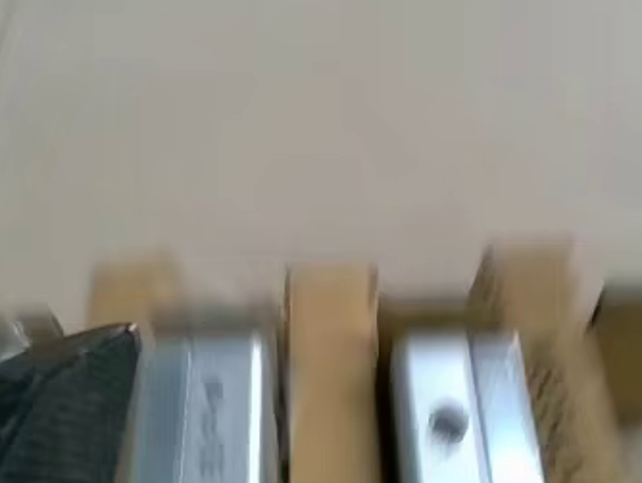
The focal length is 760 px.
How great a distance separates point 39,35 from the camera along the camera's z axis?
28.7 centimetres

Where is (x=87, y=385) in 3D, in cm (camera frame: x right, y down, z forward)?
(-2.5, 1.6, 8.2)

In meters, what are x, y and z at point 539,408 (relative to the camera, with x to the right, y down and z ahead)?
(0.043, 0.033, 0.147)

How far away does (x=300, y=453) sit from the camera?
0.469ft

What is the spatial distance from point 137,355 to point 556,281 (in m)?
0.096

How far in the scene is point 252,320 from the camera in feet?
0.497

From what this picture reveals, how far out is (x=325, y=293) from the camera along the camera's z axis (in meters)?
0.164

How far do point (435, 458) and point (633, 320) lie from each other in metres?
0.050

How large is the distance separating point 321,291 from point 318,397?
25mm

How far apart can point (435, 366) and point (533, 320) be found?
25 mm

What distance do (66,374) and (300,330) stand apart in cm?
8.5

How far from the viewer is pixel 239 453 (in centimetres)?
13.2

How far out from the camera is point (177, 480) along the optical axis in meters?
0.131

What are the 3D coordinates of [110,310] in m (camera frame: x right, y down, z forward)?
(-0.045, 0.015, 0.165)

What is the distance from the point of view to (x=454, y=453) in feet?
0.442

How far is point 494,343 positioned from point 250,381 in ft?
0.159

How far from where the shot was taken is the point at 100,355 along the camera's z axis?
0.087 metres

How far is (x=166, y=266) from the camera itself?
17.4cm
